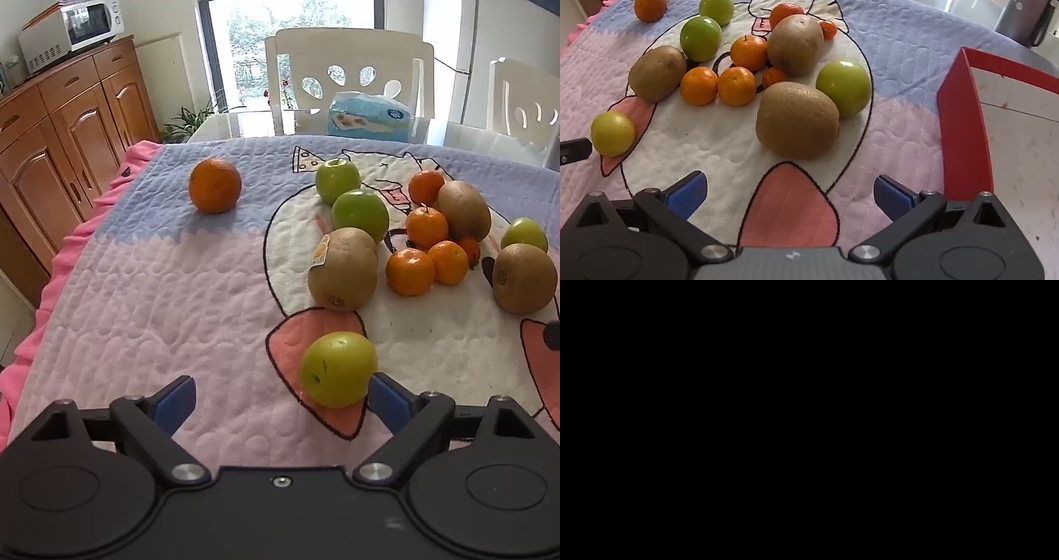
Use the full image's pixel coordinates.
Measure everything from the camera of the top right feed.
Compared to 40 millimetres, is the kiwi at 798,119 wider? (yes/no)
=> yes
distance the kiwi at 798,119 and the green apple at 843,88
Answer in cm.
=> 4.9
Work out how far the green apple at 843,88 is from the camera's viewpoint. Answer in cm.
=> 20.4
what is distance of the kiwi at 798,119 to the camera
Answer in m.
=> 0.182
